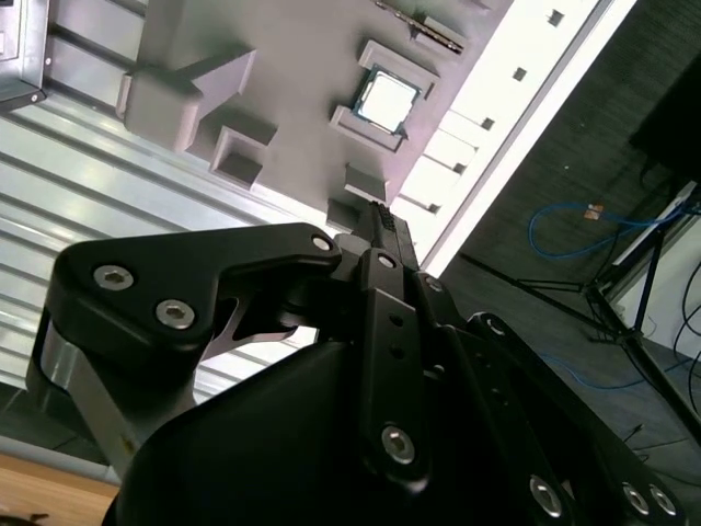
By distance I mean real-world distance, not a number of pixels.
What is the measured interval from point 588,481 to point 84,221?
42.3 centimetres

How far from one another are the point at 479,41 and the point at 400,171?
0.350ft

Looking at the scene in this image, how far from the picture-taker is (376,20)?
0.290m

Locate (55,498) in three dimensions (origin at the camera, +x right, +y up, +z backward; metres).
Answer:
(-0.603, -0.489, -0.880)

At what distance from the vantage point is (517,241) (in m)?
1.347

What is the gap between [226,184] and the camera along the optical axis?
365 mm

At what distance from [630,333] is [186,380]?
3.981 feet

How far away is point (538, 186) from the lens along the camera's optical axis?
124.9 cm

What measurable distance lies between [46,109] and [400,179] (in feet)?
0.932

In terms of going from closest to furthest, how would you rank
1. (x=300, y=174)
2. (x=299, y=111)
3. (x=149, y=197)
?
(x=299, y=111) < (x=300, y=174) < (x=149, y=197)

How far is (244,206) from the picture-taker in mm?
376

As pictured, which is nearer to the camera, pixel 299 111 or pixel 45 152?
pixel 299 111

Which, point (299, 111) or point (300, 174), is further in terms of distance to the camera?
point (300, 174)

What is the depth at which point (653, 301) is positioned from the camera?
1.270 meters

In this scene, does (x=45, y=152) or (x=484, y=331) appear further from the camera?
(x=45, y=152)

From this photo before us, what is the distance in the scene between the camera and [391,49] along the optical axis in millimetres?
294

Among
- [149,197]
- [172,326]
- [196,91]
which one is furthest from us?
[149,197]

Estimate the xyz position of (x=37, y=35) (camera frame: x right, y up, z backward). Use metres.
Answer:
(-0.218, 0.156, -0.300)

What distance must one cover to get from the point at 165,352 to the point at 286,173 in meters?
0.294

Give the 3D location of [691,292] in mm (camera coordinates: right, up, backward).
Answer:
(997, -95, -1249)

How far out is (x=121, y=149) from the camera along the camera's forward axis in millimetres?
351

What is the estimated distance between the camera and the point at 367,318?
0.093 meters

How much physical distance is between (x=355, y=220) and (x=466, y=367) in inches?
10.47
